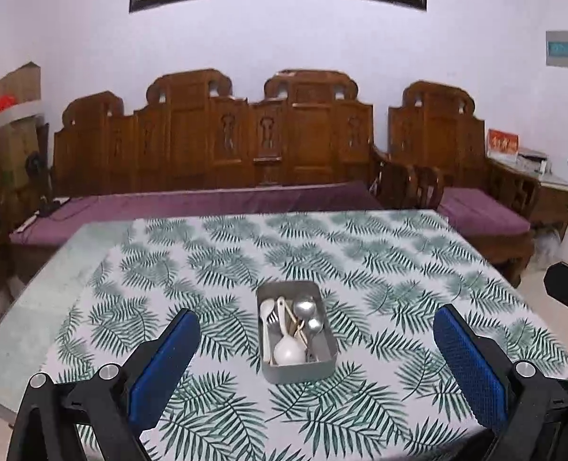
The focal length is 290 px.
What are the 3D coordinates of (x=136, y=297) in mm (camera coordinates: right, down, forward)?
(-353, 156, 620)

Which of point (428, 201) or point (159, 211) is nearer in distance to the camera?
point (428, 201)

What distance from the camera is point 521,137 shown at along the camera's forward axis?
1.510 metres

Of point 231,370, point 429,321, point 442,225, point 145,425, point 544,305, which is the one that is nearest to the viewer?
point 145,425

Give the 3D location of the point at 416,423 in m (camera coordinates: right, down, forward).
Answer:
(0.189, 0.294, 0.335)

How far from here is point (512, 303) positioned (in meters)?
0.532

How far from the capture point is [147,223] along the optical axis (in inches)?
37.93

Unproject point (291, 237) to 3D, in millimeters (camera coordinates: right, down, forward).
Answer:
(22, 20, 859)

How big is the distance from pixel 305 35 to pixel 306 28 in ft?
0.141

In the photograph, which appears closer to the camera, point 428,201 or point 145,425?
point 145,425

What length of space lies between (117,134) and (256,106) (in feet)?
2.904

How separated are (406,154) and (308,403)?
155.9 centimetres

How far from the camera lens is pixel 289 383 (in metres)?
0.427

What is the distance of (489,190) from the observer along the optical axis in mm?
1498

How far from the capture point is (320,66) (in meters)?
1.460

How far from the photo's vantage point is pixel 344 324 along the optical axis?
21.44 inches

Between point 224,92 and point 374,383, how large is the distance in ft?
5.154

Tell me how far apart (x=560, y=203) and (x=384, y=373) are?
1781 millimetres

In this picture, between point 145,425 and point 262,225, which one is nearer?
point 145,425

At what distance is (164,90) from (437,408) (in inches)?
72.04

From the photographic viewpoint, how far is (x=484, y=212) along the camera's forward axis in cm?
120.9

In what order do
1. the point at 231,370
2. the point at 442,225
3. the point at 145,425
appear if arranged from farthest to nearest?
the point at 442,225
the point at 231,370
the point at 145,425

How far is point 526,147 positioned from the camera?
5.002 feet
